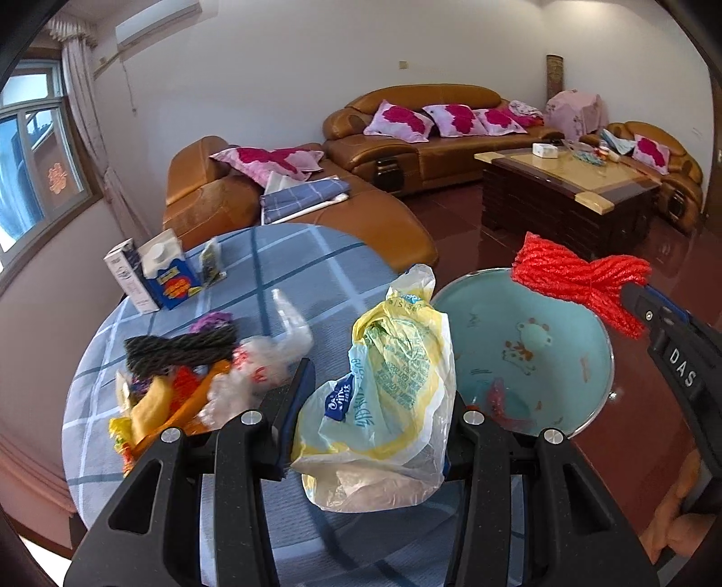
Please determine how far apart the surface at (170,111) and the pale blue basin at (542,325) are. Measure in feet. Just the number.
Answer: 9.3
depth of the pale blue basin at (542,325)
Measure in feet. Just the number.
Answer: 1.1
Depth estimate for the checked tablecloth at (289,262), please. Measure in feet. Just the number.
Answer: 1.3
